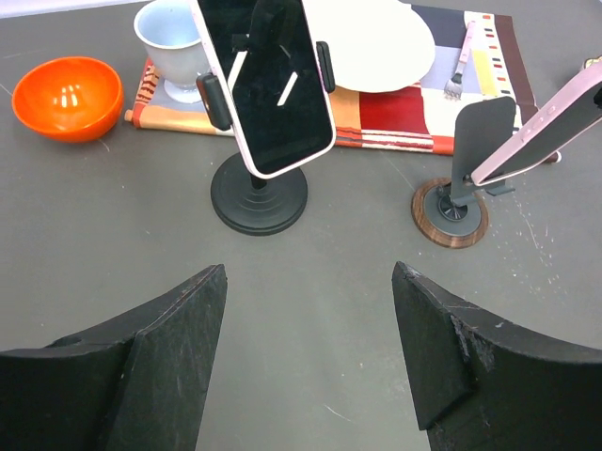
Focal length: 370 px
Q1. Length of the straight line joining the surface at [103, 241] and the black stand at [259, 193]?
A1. 17.6 centimeters

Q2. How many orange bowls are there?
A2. There is one orange bowl.

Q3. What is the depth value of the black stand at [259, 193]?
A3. 41.4 centimeters

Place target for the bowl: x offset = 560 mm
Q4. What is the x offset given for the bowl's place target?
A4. 560 mm

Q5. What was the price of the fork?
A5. Can't tell from the photo.

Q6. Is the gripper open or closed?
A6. It is open.

